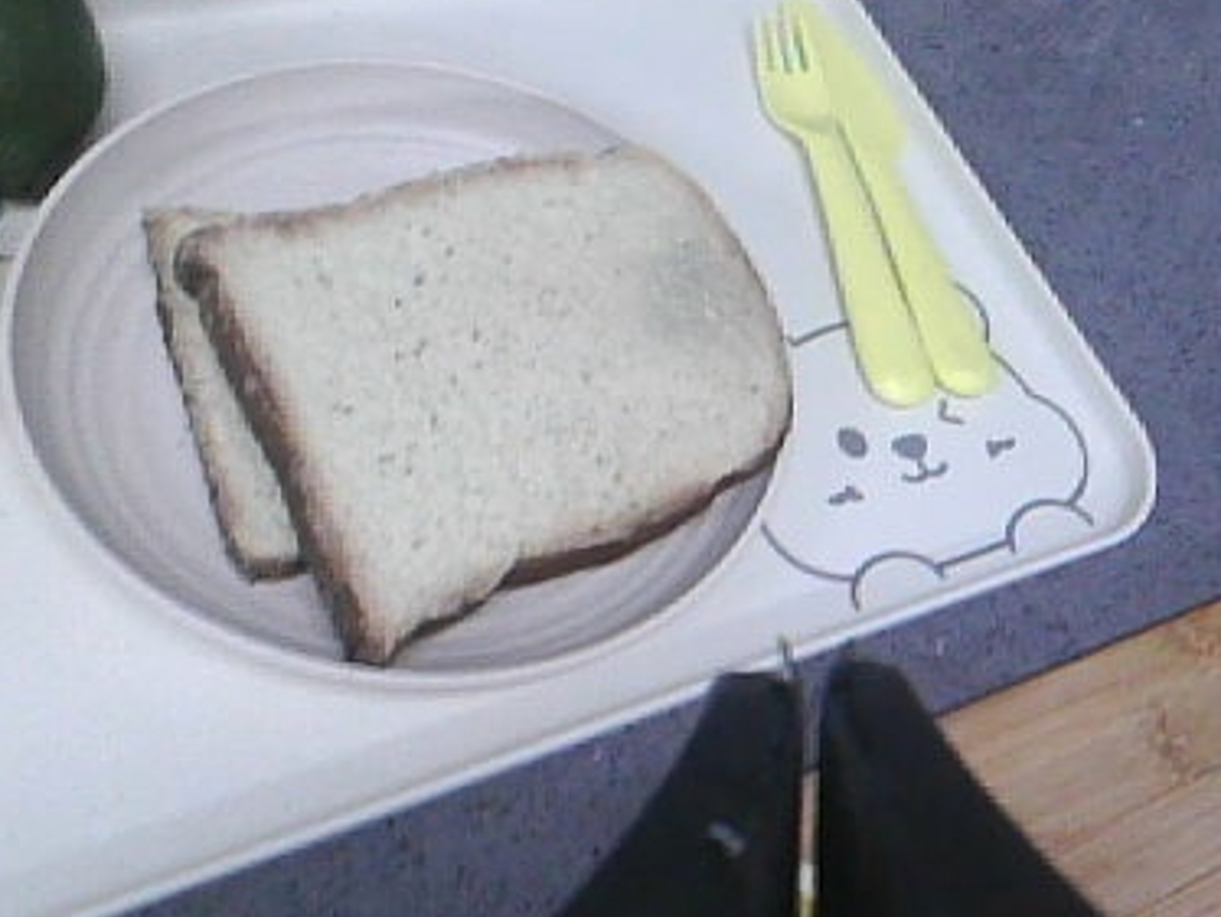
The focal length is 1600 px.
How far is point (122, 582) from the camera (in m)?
0.35
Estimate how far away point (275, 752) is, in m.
0.36
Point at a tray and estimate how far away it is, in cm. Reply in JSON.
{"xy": [8, 752], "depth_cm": 34.7}
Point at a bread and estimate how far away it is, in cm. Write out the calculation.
Location: (501, 367)
Endpoints: (267, 456), (738, 245)
Apparent size = sqrt((738 - 267)^2 + (456 - 245)^2) = 516 px
Physical size: about 13.4 cm
Distance from the camera = focal length * physical size / apparent size = 1600 * 13.4 / 516 = 41.6 cm
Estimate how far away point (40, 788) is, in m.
0.35
